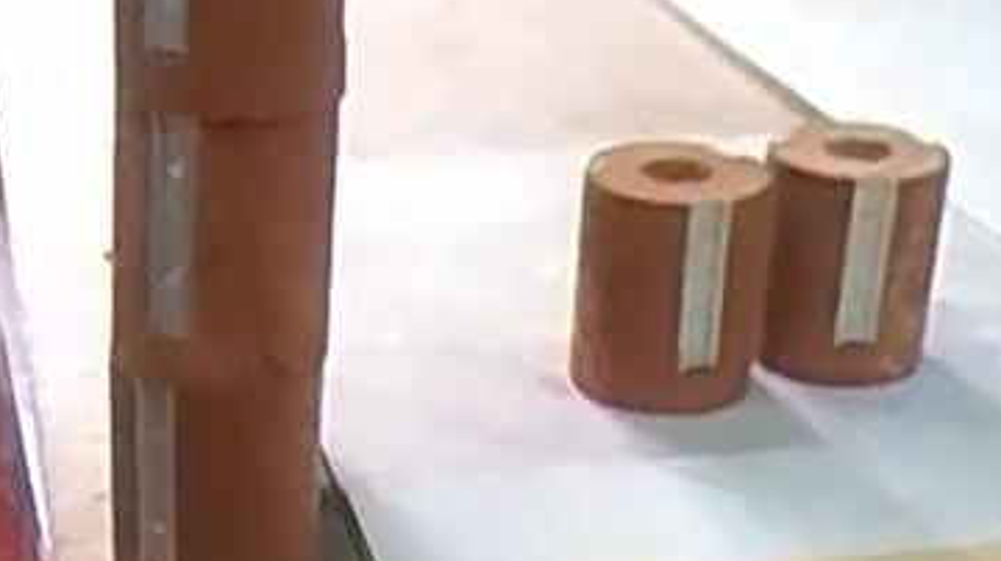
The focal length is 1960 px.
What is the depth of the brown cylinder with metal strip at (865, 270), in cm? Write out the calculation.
Endpoints: (853, 122), (853, 387)
Real span ≈ 11.9 cm
Span in pixels = 387 - 122 = 265 px
Distance = focal length · real span / span in pixels = 1960 · 11.9 / 265 = 88.0 cm
